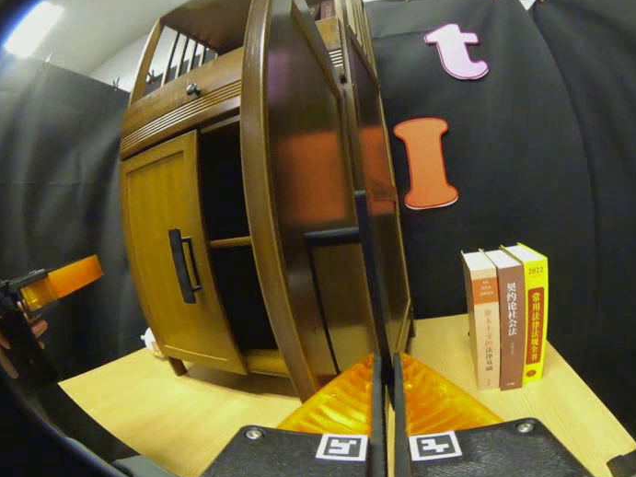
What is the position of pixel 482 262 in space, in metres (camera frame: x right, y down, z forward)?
(0.276, 0.052, 0.442)

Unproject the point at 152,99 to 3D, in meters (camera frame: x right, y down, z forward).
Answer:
(-0.420, -0.349, 0.550)

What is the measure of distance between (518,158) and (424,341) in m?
0.71

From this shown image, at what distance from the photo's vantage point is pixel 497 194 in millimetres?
794

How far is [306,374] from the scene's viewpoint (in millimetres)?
128

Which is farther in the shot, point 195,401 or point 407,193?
point 407,193

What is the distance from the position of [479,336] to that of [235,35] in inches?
50.60

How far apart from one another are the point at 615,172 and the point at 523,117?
38.1 centimetres

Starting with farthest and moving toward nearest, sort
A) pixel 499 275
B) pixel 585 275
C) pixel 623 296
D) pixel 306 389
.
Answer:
pixel 585 275, pixel 623 296, pixel 499 275, pixel 306 389

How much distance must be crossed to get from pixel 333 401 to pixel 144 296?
27.00 inches

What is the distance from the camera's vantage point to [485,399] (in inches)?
16.04

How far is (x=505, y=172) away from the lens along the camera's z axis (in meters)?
0.77

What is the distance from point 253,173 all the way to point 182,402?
2.375 ft

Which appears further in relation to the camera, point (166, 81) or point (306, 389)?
point (166, 81)

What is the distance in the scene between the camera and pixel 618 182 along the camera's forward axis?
0.52 m

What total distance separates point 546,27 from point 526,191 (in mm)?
813

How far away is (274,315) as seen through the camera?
0.13 metres

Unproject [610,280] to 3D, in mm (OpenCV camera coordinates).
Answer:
(913, 187, 584)

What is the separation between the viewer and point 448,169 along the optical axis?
0.85 m

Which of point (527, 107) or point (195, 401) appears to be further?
point (527, 107)

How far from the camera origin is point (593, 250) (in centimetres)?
65.4

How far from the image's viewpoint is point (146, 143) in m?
0.55

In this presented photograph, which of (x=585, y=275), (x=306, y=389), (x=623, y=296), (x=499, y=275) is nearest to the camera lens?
(x=306, y=389)
